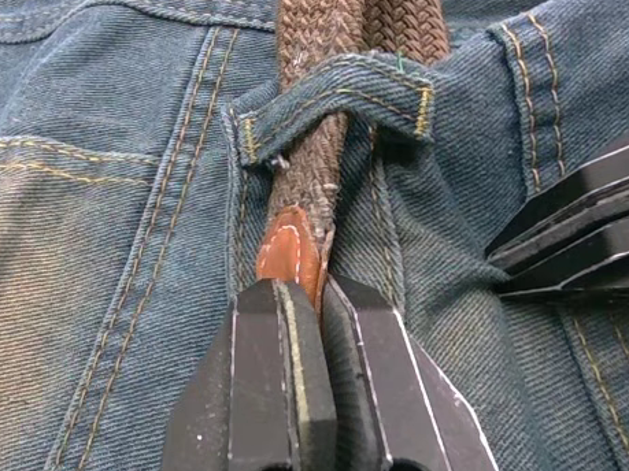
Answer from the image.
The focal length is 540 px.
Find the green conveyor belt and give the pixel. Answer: I can't find the green conveyor belt in this picture.
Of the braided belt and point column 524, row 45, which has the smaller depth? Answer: the braided belt
